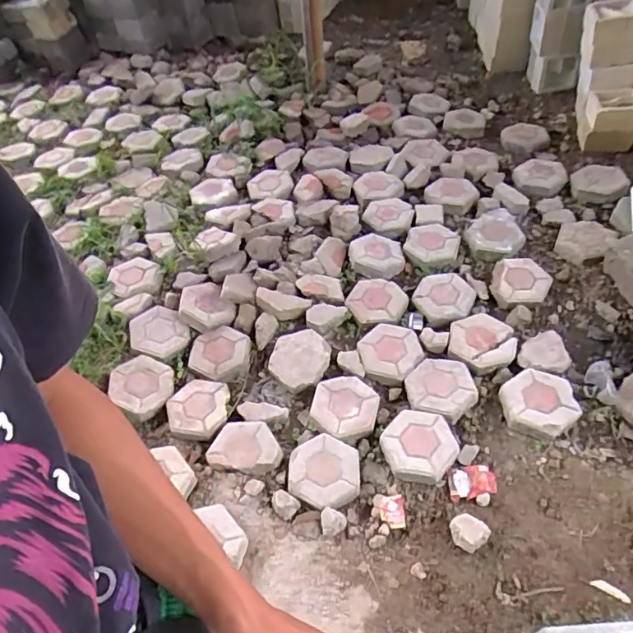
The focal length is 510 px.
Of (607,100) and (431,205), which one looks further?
(607,100)

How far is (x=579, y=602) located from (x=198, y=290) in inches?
55.59

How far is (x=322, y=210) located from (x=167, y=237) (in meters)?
0.604

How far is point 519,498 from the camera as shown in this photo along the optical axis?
133.8cm

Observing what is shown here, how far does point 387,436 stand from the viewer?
1.467 meters

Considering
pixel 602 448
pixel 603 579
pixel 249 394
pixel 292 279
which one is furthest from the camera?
pixel 292 279

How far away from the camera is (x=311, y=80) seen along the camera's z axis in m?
2.447

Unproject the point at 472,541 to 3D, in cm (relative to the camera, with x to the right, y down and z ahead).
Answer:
(38.4, 55.4, 125.8)

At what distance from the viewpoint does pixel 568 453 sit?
4.563 feet

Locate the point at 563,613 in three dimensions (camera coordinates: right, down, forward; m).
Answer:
(0.569, 0.684, 1.175)

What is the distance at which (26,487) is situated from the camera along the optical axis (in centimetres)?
25.9

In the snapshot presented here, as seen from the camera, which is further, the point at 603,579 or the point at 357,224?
the point at 357,224

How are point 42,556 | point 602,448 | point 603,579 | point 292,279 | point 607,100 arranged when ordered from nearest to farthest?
point 42,556 → point 603,579 → point 602,448 → point 292,279 → point 607,100

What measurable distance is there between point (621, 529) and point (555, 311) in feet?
2.280

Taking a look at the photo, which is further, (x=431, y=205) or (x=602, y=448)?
(x=431, y=205)

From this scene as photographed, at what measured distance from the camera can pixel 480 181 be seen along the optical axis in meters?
2.127

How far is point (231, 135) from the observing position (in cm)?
228.8

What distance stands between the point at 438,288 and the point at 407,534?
81.4 centimetres

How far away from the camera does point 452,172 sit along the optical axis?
2.162 m

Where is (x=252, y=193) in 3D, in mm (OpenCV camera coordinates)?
(-266, -512, 2128)

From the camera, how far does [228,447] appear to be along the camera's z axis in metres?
1.467

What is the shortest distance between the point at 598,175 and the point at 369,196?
91.7cm

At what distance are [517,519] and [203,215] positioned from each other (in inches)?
60.58
